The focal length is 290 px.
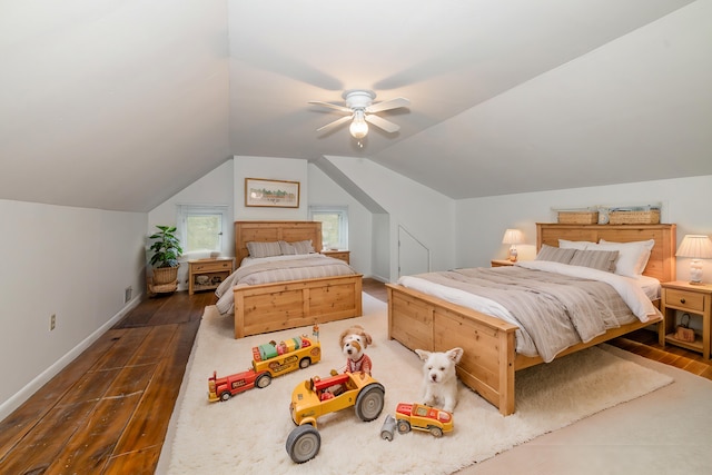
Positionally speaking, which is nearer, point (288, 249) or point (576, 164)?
point (576, 164)

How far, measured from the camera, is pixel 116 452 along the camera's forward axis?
159 cm

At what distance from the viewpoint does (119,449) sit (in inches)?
63.2

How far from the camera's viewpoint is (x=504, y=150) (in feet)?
12.2

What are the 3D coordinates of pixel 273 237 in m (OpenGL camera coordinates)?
(-1.52, 0.00, -5.29)

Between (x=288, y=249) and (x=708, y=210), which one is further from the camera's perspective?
(x=288, y=249)

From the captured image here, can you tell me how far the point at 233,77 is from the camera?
2.43 metres

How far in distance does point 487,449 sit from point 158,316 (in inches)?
158

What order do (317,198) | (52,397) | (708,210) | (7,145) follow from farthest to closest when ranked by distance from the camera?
(317,198)
(708,210)
(52,397)
(7,145)

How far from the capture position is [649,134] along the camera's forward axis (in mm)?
2611

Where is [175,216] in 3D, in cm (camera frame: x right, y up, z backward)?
(-321, 38, -514)

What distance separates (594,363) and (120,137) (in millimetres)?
4127

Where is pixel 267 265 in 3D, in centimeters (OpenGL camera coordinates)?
(-111, -35, -364)

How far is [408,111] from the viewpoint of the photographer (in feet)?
10.7

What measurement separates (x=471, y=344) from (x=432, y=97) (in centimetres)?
231

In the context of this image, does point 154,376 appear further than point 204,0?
Yes

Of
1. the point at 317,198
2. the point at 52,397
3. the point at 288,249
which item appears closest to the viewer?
the point at 52,397

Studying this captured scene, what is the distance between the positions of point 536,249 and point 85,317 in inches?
218

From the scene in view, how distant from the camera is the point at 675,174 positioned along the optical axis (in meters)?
2.93

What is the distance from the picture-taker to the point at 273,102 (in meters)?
2.99

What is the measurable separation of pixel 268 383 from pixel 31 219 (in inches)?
82.7

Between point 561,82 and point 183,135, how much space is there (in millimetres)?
3468

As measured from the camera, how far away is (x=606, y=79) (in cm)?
227
